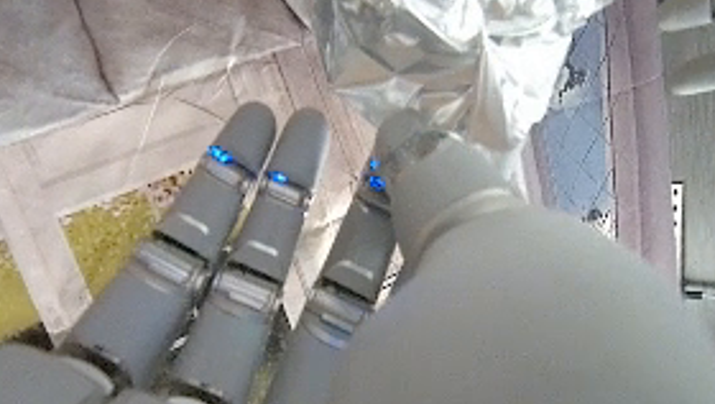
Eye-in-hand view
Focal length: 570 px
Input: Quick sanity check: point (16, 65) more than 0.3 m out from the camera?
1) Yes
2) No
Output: 1
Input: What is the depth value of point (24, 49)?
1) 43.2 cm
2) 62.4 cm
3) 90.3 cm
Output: 1
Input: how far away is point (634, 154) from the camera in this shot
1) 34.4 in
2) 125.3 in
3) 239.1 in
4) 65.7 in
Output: 1
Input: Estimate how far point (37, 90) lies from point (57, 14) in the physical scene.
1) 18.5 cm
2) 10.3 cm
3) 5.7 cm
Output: 3
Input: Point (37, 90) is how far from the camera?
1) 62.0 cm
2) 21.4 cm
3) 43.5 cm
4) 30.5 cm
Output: 3
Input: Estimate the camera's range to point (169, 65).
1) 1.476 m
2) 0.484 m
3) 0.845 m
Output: 2
